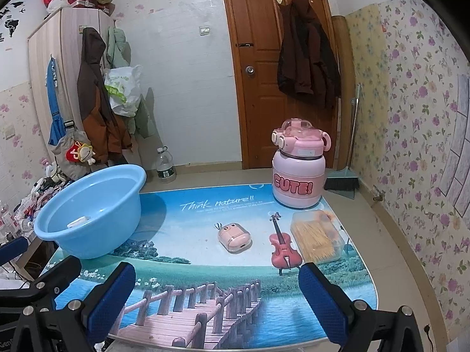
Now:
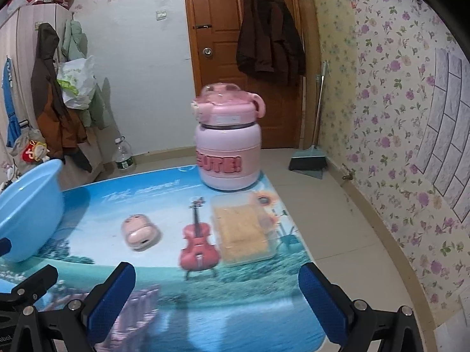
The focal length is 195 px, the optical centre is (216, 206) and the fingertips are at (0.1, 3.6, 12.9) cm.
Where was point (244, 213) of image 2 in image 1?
[314, 227]
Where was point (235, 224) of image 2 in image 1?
[310, 234]
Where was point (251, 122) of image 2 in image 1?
[321, 155]
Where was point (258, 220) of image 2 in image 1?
[325, 233]
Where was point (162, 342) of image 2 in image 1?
[269, 323]
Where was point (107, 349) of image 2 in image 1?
[218, 334]
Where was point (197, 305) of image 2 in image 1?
[291, 293]
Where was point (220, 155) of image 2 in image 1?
[298, 180]
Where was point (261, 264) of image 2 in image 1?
[331, 264]
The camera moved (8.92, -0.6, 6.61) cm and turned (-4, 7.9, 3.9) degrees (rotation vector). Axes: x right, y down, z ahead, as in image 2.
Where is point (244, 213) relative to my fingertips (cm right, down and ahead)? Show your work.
Match in image 1: (314, 227)
Lens distortion: too large to triangulate
Depth ≈ 25.9 cm
Right of the camera = (x - centre x) * depth / focal length = (244 - 216) * 25.9 / 195 = 3.7 cm
Down from the camera = (y - centre y) * depth / focal length = (213 - 206) * 25.9 / 195 = 0.9 cm
From the fingertips = (right, down, depth) - fingertips = (3.7, 0.9, 25.9) - (0.1, 3.6, 12.9) = (3.6, -2.7, 13.0) cm
Between the fingers? no
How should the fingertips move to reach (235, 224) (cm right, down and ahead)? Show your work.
Match in image 1: (310, 234)
Lens distortion: too large to triangulate
Depth ≈ 23.9 cm
Right of the camera = (x - centre x) * depth / focal length = (235 - 216) * 23.9 / 195 = 2.3 cm
Down from the camera = (y - centre y) * depth / focal length = (224 - 206) * 23.9 / 195 = 2.2 cm
From the fingertips = (right, down, depth) - fingertips = (2.3, 2.2, 23.9) - (0.1, 3.6, 12.9) = (2.2, -1.4, 11.0) cm
Between the fingers? no
